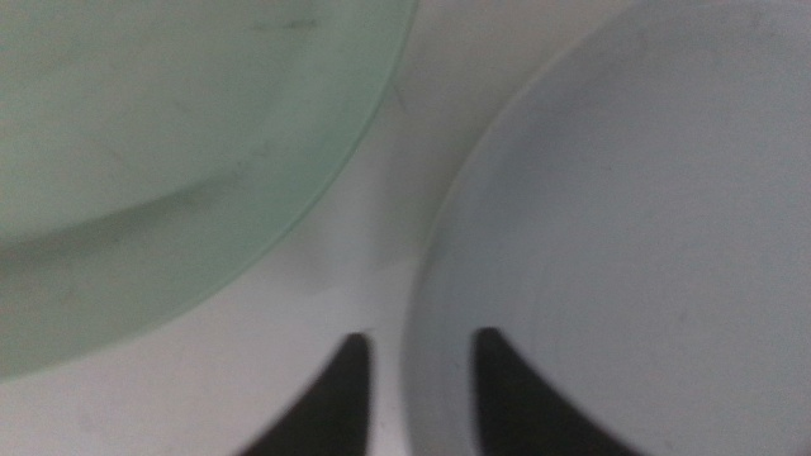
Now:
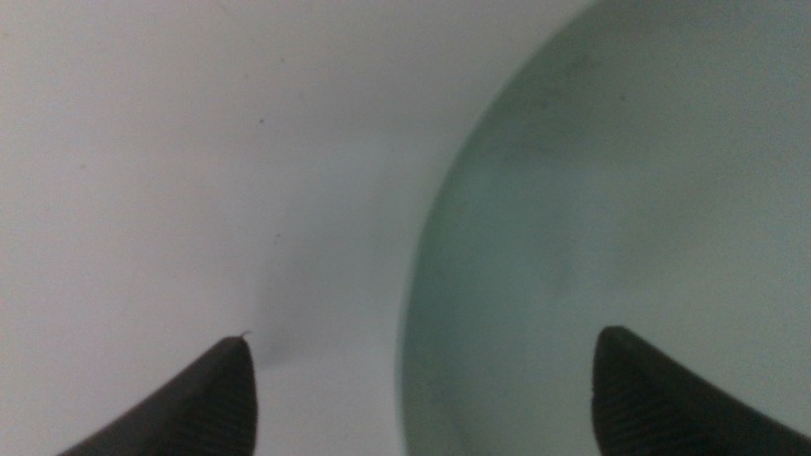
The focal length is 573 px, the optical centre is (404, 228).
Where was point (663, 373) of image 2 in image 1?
on the gripper
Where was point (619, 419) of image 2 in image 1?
on the gripper
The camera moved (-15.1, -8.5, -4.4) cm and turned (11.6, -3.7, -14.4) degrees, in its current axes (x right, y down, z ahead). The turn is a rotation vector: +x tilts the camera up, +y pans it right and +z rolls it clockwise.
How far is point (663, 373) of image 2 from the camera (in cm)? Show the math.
Match in image 1: it moves with the camera, so can't triangulate
Depth ~ 9.5 cm
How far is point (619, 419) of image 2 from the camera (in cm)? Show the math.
Match in image 1: it moves with the camera, so can't triangulate
Depth ~ 10.7 cm
